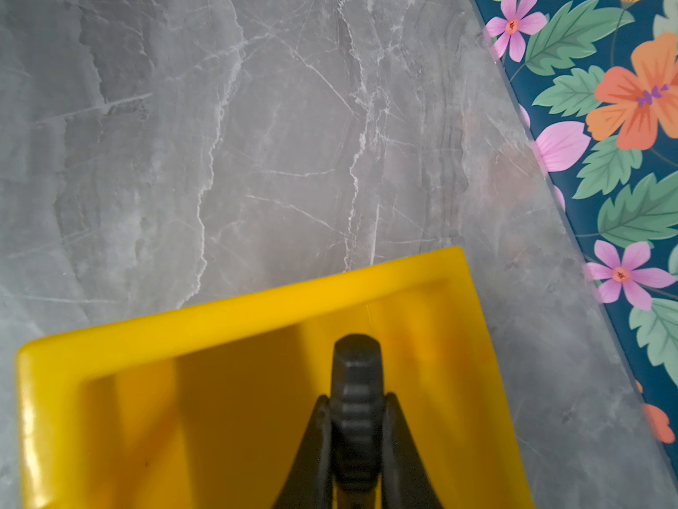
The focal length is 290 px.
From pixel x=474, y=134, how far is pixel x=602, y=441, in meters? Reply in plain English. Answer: Between pixel x=474, y=134 and pixel x=602, y=441, the distance is 0.246 meters.
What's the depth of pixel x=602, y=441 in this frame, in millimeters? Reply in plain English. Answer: The distance between the lens and pixel x=602, y=441 is 214 millimeters.
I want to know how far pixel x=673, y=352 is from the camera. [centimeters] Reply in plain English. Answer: From where the picture was taken, pixel x=673, y=352 is about 22.6 centimeters away.
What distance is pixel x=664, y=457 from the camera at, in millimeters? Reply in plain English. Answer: The depth of pixel x=664, y=457 is 241 millimeters.
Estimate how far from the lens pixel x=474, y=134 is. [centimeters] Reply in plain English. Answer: The distance from the camera to pixel x=474, y=134 is 24.3 centimeters.
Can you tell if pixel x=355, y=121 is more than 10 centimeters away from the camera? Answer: yes
